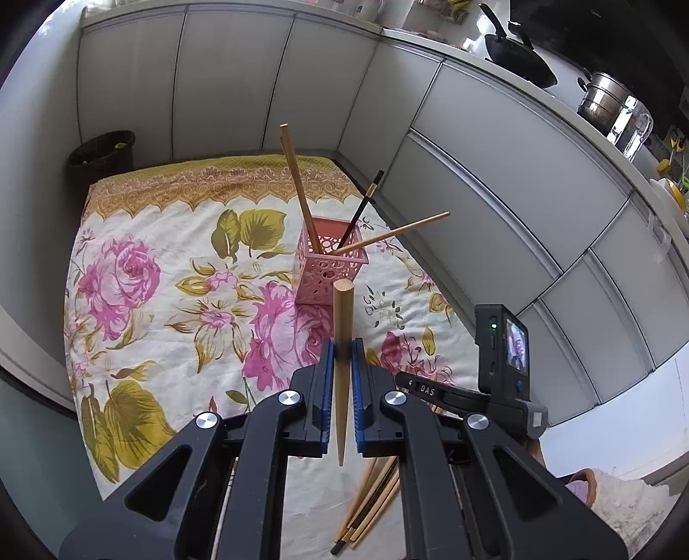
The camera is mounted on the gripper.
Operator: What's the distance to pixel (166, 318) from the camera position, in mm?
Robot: Maybe 281 millimetres.
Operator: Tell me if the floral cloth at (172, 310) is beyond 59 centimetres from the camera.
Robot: No.
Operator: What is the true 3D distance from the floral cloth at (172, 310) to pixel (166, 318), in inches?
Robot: Close to 0.6 inches.
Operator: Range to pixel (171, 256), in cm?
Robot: It's roughly 33.4 centimetres from the lens.
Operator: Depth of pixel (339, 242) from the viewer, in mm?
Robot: Close to 355 millimetres.
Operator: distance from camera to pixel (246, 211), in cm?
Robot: 44.4 centimetres or so.
